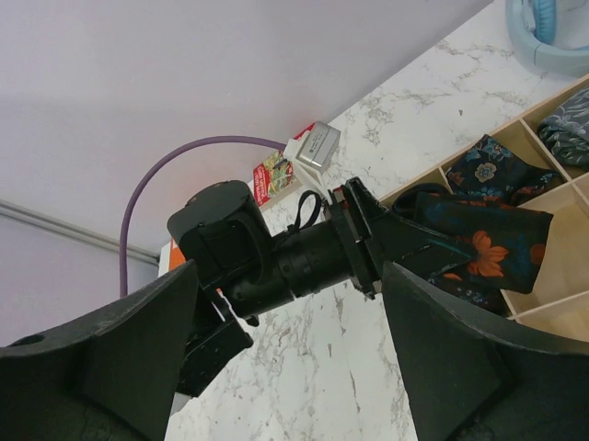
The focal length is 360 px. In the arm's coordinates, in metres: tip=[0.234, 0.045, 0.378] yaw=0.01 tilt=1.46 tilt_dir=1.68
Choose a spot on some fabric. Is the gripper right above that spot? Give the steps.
Fabric: at (488, 174)
Going straight down, the gripper lands at: (523, 371)
Error right in the picture ≈ 0.044 m, after correcting for the viewing angle (in raw pixels, the point is left of the landing spot)
Error up in the picture ≈ 0.203 m
Picture right, in the arm's axes = (cos(yaw), sin(yaw)) = (cos(0.01), sin(0.01)) = (1.000, 0.010)
Picture up, in the arm's axes = (-sin(yaw), cos(yaw)) = (-0.010, 1.000)
Move = error right · picture right + error up · picture up = 0.044 · (1.000, 0.010) + 0.203 · (-0.010, 1.000) = (0.042, 0.203) m
Goal = tip + move = (0.234, 0.045) + (0.042, 0.203) = (0.276, 0.248) m
Distance to move = √(0.042² + 0.203²) = 0.207 m
Lined up (within 0.02 m)? 0.207 ≥ 0.02, so no
